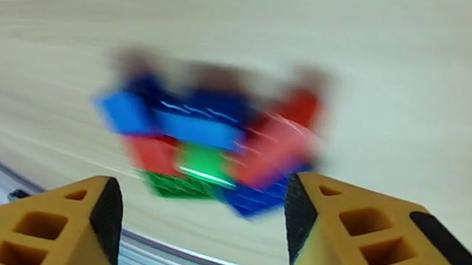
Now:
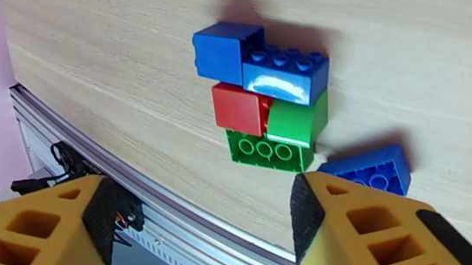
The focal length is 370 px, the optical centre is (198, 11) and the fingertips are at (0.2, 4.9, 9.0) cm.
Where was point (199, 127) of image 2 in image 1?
[126, 167]
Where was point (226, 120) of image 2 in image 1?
[140, 164]
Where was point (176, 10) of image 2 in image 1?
[80, 66]
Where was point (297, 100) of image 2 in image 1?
[197, 139]
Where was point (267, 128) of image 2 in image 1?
[176, 168]
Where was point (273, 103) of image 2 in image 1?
[179, 143]
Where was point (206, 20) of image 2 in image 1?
[108, 72]
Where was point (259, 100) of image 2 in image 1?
[162, 144]
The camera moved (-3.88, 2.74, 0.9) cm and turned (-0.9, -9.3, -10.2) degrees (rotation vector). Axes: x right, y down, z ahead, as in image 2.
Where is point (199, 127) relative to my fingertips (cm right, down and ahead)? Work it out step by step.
Same point in image 1: (126, 167)
Lens distortion: too large to triangulate
Depth by eye ≈ 31.8 cm
Right of the camera ≈ 0.1 cm
Down from the camera ≈ 10.4 cm
Offset = (right, down, depth) − fingertips = (0.1, 10.4, 31.8) − (0.2, 4.9, 9.0) = (-0.1, 5.5, 22.8) cm
If I closed now, would that point be between the fingertips? no
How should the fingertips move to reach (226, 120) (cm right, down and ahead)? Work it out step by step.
Same point in image 1: (140, 164)
Lens distortion: too large to triangulate
Depth by eye ≈ 25.0 cm
Right of the camera ≈ 2.0 cm
Down from the camera ≈ 7.7 cm
Offset = (right, down, depth) − fingertips = (2.0, 7.7, 25.0) − (0.2, 4.9, 9.0) = (1.8, 2.8, 16.0) cm
If I closed now, would that point be between the fingertips? no
